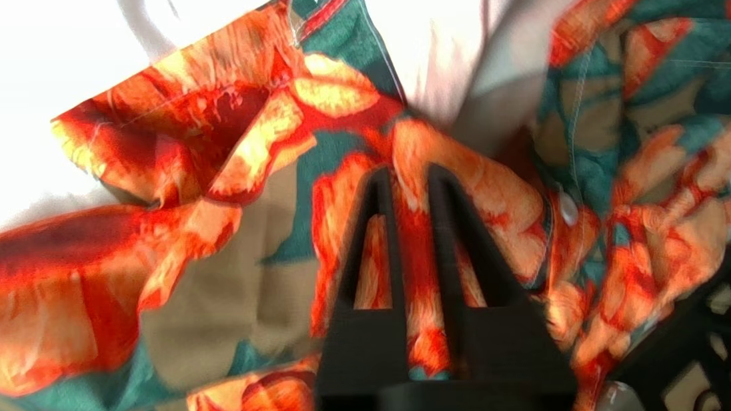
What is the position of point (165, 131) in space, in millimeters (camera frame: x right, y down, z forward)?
(-87, -32, 186)

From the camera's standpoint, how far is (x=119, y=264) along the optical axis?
14.2 cm

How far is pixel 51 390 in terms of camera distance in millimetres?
132

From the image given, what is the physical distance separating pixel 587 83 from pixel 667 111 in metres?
0.048

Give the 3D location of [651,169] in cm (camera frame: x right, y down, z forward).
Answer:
(13.7, -1.8, 20.4)

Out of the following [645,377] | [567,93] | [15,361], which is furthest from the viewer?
[645,377]

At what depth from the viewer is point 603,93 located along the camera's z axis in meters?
0.174

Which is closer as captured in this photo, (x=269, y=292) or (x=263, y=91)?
(x=269, y=292)

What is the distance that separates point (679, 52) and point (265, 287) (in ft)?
0.627

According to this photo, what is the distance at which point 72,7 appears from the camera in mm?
170

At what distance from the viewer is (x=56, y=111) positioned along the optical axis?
17.2 centimetres

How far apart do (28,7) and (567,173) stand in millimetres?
226

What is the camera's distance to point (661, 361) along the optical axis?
34.4cm

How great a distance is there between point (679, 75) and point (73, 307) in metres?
0.249

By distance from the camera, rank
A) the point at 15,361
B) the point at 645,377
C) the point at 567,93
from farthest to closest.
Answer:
the point at 645,377 → the point at 567,93 → the point at 15,361

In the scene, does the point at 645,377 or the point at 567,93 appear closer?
the point at 567,93

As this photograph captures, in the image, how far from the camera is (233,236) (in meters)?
0.139

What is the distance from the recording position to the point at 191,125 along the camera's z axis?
0.190 meters

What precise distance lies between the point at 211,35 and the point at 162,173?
0.066 m

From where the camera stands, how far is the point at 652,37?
17.3cm

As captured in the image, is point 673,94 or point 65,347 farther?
point 673,94

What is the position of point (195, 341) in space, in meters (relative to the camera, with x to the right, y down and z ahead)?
(-0.053, 0.042, 0.135)

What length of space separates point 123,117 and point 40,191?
0.145 feet
